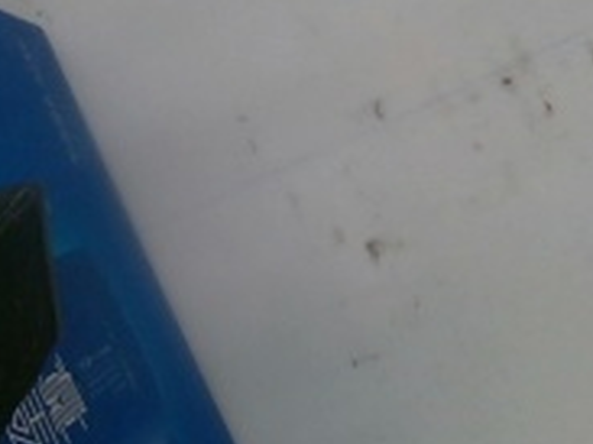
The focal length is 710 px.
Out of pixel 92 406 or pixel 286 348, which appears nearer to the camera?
pixel 92 406

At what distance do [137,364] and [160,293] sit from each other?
48 millimetres

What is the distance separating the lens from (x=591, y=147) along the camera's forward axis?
0.810 feet

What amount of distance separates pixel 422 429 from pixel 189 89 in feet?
0.503

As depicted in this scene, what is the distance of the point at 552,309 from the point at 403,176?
0.071 m

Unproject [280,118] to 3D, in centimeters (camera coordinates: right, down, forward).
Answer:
(-0.6, -3.9, 26.0)

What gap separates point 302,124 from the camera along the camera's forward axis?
0.849 ft

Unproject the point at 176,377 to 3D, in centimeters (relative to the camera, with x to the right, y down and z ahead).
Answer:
(-4.2, 5.4, 24.9)

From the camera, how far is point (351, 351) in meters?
0.265

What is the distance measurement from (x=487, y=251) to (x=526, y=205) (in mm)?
21

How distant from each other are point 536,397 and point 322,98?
13.3 cm

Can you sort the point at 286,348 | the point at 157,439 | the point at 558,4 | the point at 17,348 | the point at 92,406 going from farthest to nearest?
1. the point at 286,348
2. the point at 558,4
3. the point at 157,439
4. the point at 92,406
5. the point at 17,348

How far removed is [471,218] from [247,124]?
0.291 feet

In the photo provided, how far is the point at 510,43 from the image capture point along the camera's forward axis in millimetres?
246

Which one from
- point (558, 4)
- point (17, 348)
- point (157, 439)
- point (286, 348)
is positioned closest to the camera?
point (17, 348)

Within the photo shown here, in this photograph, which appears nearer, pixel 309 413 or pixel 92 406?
pixel 92 406

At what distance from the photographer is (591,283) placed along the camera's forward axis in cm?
25.2

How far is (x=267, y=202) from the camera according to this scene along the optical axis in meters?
0.264

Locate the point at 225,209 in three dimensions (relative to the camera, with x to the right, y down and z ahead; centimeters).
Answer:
(-2.7, -0.5, 26.6)

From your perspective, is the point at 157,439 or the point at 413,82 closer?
the point at 157,439

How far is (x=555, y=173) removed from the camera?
0.249 metres

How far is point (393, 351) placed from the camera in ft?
0.865

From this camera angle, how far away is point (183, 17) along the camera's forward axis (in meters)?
0.260
